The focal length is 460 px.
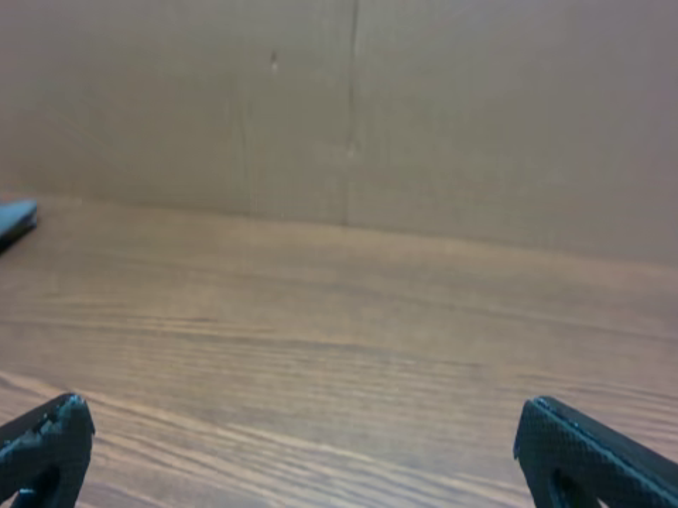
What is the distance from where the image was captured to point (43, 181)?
2.414 feet

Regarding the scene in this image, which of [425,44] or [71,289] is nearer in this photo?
[71,289]

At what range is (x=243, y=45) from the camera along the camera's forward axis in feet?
1.88

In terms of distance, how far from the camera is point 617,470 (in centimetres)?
7.0

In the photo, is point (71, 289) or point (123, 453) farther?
point (71, 289)

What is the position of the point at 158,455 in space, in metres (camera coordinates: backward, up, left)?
(-0.323, -0.147, 0.131)

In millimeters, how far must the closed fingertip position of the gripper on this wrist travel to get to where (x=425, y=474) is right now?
267

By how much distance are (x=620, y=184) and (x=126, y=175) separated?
2.254ft

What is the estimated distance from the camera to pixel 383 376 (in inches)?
16.05

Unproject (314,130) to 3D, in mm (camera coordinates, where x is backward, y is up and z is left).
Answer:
(-611, 165, 34)

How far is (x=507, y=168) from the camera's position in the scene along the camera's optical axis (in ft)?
1.94

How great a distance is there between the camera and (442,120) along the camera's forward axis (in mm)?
576

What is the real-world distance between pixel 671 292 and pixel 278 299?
0.44 metres

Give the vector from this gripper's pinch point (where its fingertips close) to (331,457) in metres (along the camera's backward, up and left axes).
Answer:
(-0.236, -0.113, -0.002)

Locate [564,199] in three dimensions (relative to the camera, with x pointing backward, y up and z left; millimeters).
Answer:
(-596, 68, -281)

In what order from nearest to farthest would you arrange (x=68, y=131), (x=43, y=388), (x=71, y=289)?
1. (x=43, y=388)
2. (x=71, y=289)
3. (x=68, y=131)

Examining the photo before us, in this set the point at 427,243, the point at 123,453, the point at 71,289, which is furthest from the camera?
the point at 427,243

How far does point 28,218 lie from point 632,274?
2.638 feet

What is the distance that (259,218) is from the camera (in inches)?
27.10

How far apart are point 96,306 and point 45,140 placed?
0.39 m

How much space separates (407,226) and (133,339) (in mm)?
389

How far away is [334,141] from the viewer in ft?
2.01

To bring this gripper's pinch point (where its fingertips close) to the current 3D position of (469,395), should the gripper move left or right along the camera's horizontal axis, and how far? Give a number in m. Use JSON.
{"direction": "right", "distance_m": 0.116}

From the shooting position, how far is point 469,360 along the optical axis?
1.412 feet

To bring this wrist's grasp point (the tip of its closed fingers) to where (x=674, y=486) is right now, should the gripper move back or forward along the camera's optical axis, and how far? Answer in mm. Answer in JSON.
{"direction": "back", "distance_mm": 33}

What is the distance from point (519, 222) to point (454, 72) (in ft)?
0.69

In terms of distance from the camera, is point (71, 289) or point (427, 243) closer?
point (71, 289)
